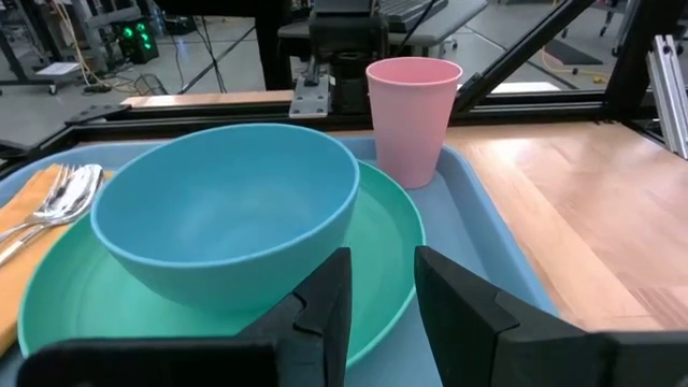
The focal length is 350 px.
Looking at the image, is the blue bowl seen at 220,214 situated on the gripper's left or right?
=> left
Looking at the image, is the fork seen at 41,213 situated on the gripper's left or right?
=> left
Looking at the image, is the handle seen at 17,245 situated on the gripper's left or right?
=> left
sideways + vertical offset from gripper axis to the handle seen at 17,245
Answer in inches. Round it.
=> 11 inches to the left / 3 inches down
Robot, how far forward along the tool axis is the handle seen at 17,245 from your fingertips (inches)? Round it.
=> 6 inches
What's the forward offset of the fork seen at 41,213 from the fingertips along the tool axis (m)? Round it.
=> 0.18 metres
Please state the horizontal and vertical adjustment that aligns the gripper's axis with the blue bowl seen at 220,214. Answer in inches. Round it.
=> 4 inches to the left / 2 inches down
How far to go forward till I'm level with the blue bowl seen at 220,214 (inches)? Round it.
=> 6 inches
